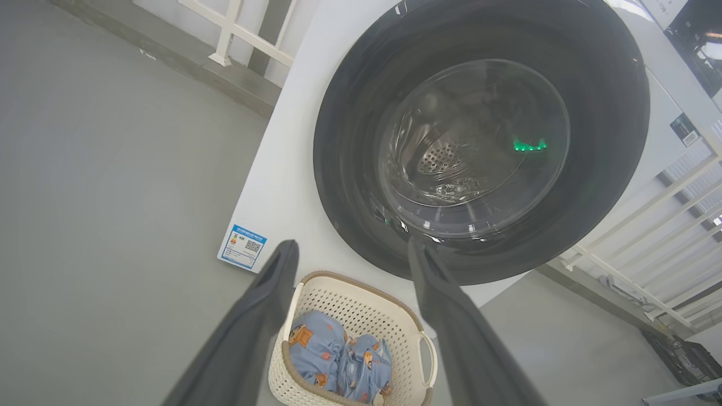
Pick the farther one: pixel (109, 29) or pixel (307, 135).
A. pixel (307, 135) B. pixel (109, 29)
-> B
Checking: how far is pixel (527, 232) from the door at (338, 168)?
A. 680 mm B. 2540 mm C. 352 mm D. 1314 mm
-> C
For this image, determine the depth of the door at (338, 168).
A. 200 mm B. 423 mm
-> B
